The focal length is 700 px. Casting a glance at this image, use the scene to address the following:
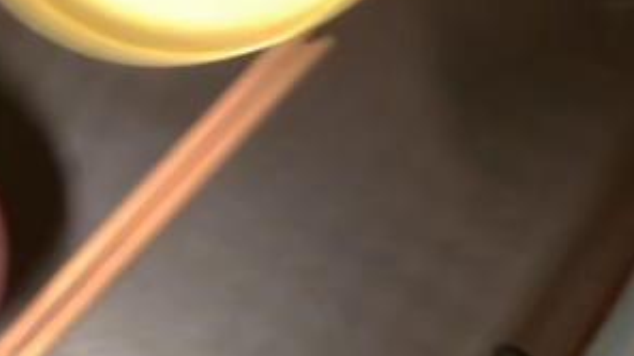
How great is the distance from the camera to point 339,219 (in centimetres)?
25.3

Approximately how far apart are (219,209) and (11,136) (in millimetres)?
86

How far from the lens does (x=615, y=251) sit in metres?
0.249

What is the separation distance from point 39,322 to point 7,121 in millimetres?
79

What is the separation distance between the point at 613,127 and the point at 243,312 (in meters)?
0.142

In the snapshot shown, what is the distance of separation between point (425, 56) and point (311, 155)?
5.2 cm

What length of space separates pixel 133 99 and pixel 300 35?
0.217 ft

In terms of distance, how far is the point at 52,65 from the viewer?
0.253m

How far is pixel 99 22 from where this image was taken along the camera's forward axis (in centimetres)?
24.3

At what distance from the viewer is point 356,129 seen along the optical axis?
0.251 meters

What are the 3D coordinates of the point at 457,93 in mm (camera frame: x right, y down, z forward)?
(47, -29, 249)

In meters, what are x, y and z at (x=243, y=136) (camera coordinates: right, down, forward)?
(-0.028, -0.015, 0.252)

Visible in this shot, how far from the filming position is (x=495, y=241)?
252mm

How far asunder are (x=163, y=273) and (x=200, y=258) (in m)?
0.015

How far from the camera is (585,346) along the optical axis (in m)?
0.250

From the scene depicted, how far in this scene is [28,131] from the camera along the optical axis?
0.836 ft

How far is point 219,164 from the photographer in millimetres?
253

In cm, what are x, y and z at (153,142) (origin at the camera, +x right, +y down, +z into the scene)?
(-6.2, -1.3, 25.4)
